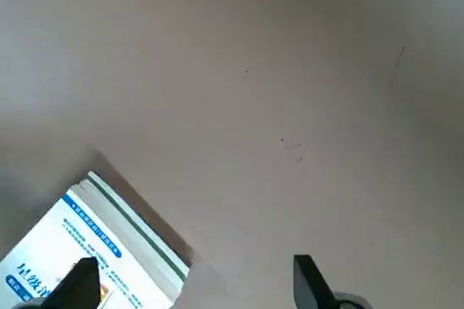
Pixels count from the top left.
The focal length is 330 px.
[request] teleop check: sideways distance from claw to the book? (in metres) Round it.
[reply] left 0.13 m
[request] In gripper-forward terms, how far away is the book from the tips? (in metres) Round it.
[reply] 0.19 m
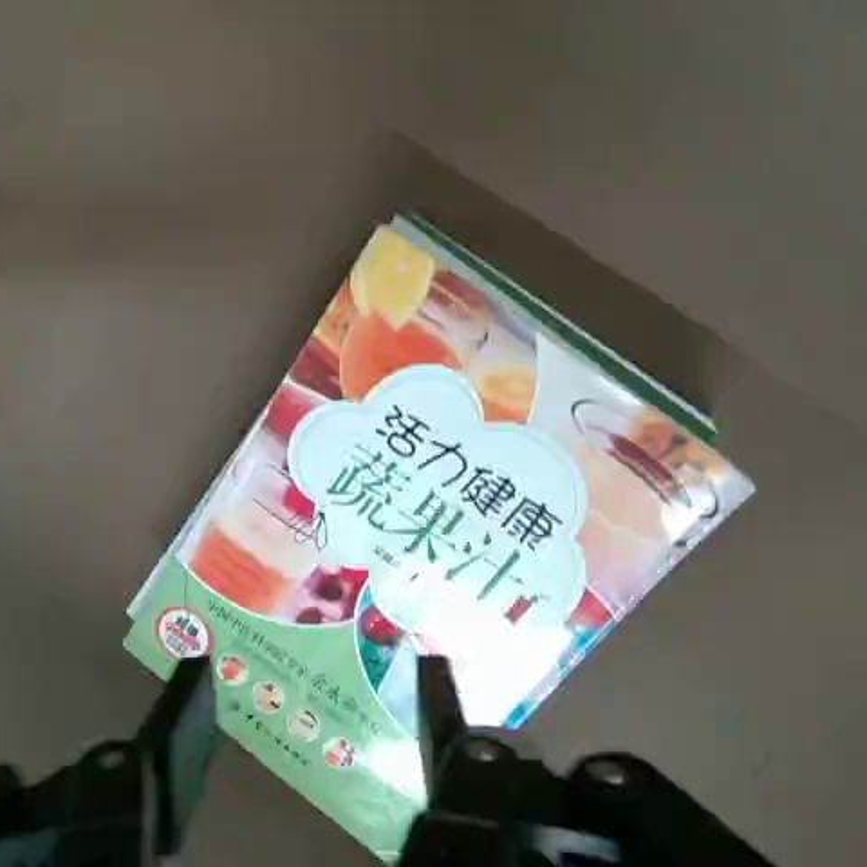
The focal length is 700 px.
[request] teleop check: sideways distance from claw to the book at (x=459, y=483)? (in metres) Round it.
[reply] right 0.05 m
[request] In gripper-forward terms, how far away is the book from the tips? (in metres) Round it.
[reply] 0.14 m
